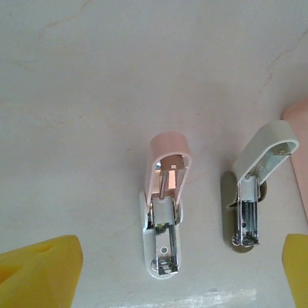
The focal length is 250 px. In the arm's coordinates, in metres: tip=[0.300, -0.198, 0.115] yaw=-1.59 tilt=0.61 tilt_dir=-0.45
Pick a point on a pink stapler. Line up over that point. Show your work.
Pink stapler: pixel (164, 215)
Spot straight below the gripper: (148, 217)
Gap right in the image ≈ 0.011 m
Gap up in the image ≈ 0.000 m
Image right, in the arm's axes = (cos(yaw), sin(yaw)) = (cos(-1.59), sin(-1.59)) = (-0.019, -1.000)
Image up, in the arm's axes = (-sin(yaw), cos(yaw)) = (1.000, -0.019)
Move = gap right × image right + gap up × image up = 0.011 × (-0.019, -1.000) + 0.000 × (1.000, -0.019) = (0.000, -0.011) m
New position = tip + move = (0.300, -0.198) + (0.000, -0.011) = (0.300, -0.209) m
Distance to move = √(0.000² + (-0.011)²) = 0.011 m
Lined up already (within 0.02 m)? 0.011 < 0.02, so yes
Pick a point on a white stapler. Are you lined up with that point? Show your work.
White stapler: pixel (255, 192)
Spot straight below the gripper: (148, 217)
Gap right in the image ≈ 0.081 m
Gap up in the image ≈ 0.014 m
Image right, in the arm's axes = (cos(yaw), sin(yaw)) = (cos(-1.59), sin(-1.59)) = (-0.019, -1.000)
Image up, in the arm's axes = (-sin(yaw), cos(yaw)) = (1.000, -0.019)
Move = gap right × image right + gap up × image up = 0.081 × (-0.019, -1.000) + 0.014 × (1.000, -0.019) = (0.012, -0.081) m
New position = tip + move = (0.300, -0.198) + (0.012, -0.081) = (0.312, -0.279) m
Distance to move = √(0.012² + (-0.081)²) = 0.082 m
Lined up (within 0.02 m)? 0.082 ≥ 0.02, so no
